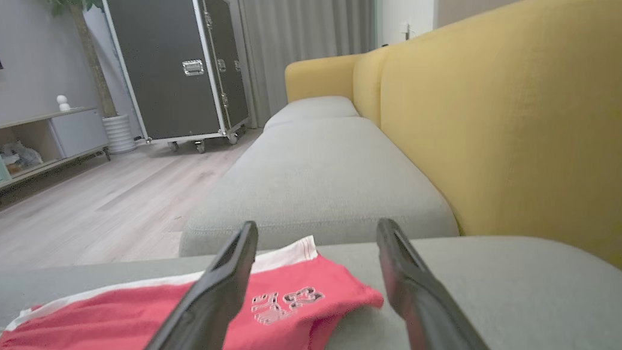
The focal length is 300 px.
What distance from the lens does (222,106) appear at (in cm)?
253.3

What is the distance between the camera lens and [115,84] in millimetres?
3285

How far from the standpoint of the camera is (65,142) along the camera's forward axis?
88.99 inches

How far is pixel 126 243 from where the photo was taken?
121.8 cm

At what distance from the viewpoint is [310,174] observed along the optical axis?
2.253ft

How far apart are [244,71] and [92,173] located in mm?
1821

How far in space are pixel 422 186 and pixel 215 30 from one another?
251.6 centimetres

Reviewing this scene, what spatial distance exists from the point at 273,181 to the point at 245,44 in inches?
121.91

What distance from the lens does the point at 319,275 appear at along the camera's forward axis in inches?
11.87

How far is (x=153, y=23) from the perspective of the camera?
2.291 metres

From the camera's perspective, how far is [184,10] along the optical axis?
2262 millimetres

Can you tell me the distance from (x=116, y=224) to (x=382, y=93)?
4.643ft

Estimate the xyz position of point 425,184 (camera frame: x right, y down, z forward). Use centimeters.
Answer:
(24.6, 2.2, 63.4)

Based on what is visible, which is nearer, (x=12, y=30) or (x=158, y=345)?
(x=158, y=345)

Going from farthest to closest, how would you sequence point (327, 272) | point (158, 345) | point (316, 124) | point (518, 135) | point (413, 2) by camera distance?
point (413, 2) > point (316, 124) > point (518, 135) > point (327, 272) > point (158, 345)

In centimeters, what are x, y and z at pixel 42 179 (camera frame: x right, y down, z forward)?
(-218.1, 3.3, 236.6)

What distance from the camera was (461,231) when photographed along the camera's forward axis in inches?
22.30

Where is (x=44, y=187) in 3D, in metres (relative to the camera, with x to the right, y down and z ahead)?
(-1.987, 0.088, 2.160)

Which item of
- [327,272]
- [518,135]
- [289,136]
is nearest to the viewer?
[327,272]

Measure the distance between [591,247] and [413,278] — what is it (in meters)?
0.609

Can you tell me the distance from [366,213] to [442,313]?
0.484 meters

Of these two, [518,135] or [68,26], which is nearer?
[518,135]

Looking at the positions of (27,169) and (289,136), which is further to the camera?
(27,169)
